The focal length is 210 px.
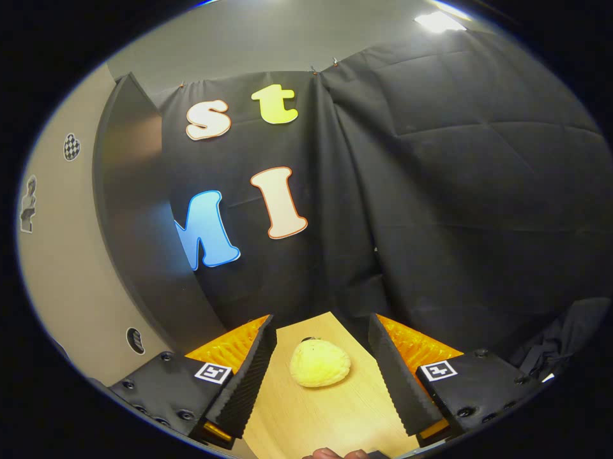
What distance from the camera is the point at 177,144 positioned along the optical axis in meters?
0.600

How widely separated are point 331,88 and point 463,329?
1262 millimetres

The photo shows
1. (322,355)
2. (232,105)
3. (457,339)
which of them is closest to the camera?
(322,355)

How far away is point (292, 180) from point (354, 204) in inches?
10.36

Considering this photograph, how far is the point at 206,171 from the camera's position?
0.661 m

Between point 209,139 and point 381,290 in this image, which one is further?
point 381,290

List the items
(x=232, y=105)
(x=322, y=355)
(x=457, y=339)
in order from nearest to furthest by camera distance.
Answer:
(x=322, y=355) → (x=457, y=339) → (x=232, y=105)

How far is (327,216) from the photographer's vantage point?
0.797 metres

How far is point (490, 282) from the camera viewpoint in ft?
1.346

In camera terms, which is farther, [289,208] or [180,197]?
[289,208]

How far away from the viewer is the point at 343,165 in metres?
0.752

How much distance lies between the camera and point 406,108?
0.516 metres

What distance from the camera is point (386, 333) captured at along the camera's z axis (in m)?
0.104

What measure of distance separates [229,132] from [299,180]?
1.220 feet

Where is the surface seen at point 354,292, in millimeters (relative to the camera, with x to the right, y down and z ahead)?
(203, 312, 827)

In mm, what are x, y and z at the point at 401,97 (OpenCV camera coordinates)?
(323, -536, 515)

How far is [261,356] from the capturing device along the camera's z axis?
0.327 feet

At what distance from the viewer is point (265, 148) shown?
0.746 m

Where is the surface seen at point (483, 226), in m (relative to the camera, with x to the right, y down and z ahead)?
(0.491, -0.013, 0.413)

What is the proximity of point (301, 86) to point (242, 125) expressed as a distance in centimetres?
40.3

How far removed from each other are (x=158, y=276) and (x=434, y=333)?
87.5cm

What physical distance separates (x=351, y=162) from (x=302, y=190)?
23.2cm
